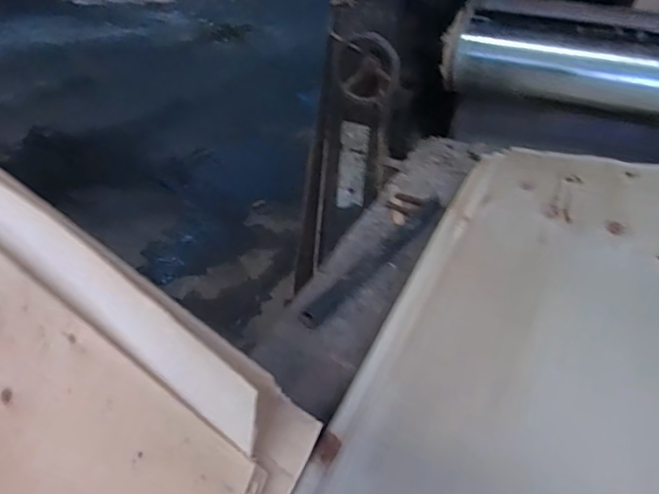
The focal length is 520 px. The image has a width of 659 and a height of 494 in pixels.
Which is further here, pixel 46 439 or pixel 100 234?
pixel 100 234

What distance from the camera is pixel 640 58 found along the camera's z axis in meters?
1.099

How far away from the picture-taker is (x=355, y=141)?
52.83 inches

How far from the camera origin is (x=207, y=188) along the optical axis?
266.5cm

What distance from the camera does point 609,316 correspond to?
30.23 inches

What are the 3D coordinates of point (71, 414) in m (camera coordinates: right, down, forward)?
(-0.152, 0.099, 0.306)

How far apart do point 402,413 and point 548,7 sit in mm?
1044

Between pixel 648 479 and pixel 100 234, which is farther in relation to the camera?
pixel 100 234

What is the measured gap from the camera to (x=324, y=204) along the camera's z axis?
154.2 cm

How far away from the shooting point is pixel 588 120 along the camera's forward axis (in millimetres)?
1368

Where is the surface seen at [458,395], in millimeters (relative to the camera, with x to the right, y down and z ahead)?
(169, 194, 680)

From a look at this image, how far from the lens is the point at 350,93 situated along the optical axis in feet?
3.981

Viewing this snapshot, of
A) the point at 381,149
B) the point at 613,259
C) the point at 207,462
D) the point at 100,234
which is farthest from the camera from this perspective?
the point at 100,234

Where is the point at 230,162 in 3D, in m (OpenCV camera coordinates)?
(-0.544, -0.463, 2.861)

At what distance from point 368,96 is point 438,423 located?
31.93 inches

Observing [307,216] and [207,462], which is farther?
[307,216]

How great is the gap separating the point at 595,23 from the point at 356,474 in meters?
1.081

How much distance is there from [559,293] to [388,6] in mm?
730

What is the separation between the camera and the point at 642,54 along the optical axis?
1105mm

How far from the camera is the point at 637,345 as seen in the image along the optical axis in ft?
2.326

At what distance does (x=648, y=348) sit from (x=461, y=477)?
1.061ft

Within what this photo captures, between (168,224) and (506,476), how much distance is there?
208.8 centimetres

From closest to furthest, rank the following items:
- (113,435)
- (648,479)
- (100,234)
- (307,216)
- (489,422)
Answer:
(113,435) → (648,479) → (489,422) → (307,216) → (100,234)
